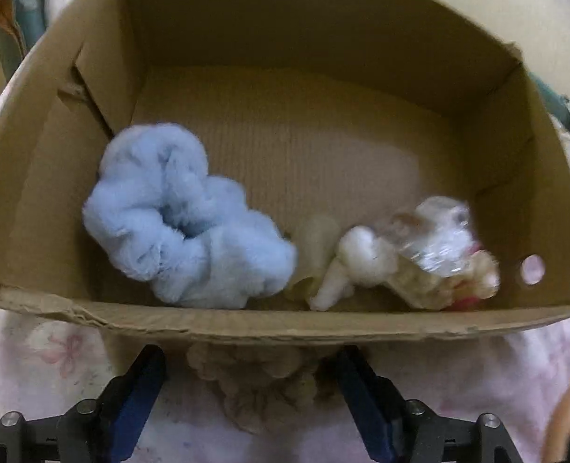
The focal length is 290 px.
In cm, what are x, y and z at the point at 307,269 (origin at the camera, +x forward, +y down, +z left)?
(13.1, 1.7, -1.0)

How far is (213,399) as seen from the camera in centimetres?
10.3

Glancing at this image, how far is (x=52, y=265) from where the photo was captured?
0.273 ft

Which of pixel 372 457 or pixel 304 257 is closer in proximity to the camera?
pixel 372 457

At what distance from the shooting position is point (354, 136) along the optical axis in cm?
19.1

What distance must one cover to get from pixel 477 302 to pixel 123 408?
18.0cm

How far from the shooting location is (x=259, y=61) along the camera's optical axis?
7.33 inches

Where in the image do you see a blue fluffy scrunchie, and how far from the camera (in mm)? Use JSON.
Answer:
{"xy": [179, 229], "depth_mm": 119}

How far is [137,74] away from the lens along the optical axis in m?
0.16

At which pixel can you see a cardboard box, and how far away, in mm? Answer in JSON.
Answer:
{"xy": [33, 186], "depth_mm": 70}

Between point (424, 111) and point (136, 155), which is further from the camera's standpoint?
point (424, 111)

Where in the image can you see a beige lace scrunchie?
(258, 380)

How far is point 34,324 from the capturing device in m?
0.10

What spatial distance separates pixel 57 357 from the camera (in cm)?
9.1

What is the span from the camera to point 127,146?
0.10 metres

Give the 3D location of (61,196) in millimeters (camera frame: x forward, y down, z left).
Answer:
(90, -18, 88)

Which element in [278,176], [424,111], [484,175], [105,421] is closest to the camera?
[105,421]

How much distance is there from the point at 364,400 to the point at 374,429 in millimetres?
13

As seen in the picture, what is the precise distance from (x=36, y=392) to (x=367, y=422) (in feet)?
0.45

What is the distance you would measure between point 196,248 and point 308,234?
5.5 centimetres
